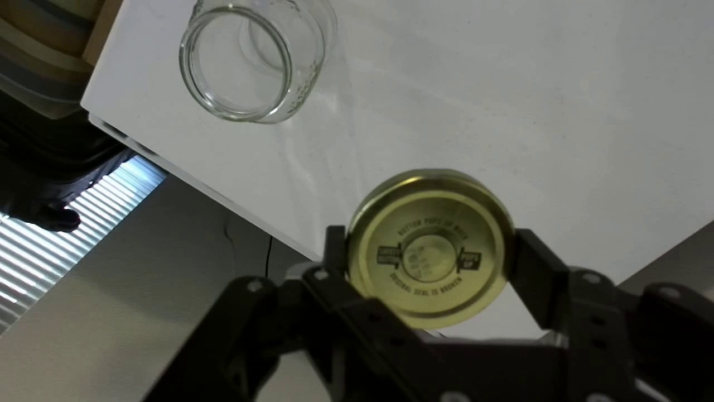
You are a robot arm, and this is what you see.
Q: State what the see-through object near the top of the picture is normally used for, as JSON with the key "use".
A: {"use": "holding or storing food or drink"}
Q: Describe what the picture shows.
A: A black gripper holds a gold jar lid over a white surface, with an empty glass jar near the top and bright slatted blinds at the left.
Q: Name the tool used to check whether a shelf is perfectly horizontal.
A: A spirit level
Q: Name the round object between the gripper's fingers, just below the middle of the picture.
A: It is a gold-coloured metal jar lid with printed text on it.
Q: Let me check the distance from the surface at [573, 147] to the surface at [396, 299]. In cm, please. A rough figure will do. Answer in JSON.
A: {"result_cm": 33}
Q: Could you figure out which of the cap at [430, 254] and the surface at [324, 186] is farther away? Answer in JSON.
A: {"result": "surface at [324, 186]"}
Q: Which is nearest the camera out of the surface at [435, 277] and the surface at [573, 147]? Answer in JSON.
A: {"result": "surface at [435, 277]"}
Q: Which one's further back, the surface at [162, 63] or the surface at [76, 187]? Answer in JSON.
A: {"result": "surface at [76, 187]"}
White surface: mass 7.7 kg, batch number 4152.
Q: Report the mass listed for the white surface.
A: The white surface's listed mass is 7.7 kg.
